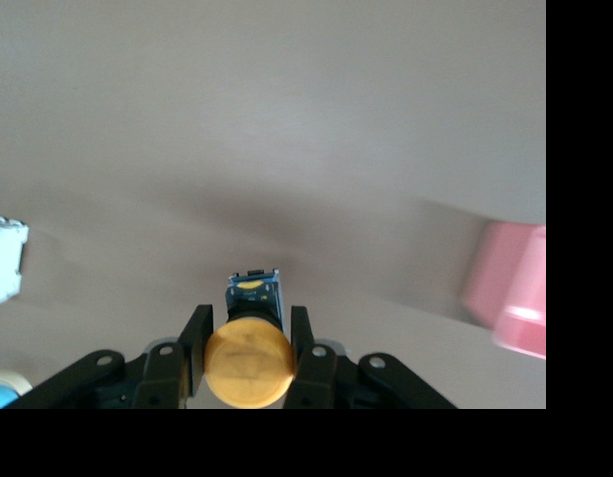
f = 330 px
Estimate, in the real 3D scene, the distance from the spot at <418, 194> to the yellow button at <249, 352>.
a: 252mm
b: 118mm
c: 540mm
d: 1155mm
a: 252mm
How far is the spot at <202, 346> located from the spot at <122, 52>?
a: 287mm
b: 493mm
a: 287mm
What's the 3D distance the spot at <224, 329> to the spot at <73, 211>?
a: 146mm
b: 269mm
b: 269mm
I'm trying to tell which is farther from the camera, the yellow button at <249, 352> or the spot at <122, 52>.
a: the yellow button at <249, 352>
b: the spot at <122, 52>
b: the spot at <122, 52>
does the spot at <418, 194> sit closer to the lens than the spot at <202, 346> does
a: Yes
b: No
b: No
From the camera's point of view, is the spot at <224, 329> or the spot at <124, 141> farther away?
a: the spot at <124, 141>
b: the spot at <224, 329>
a: the spot at <124, 141>
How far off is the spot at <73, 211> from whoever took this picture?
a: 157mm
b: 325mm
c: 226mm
b: 325mm
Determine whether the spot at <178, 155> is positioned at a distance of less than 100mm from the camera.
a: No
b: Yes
a: No
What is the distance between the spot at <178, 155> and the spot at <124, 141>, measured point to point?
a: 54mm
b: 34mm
a: 54mm
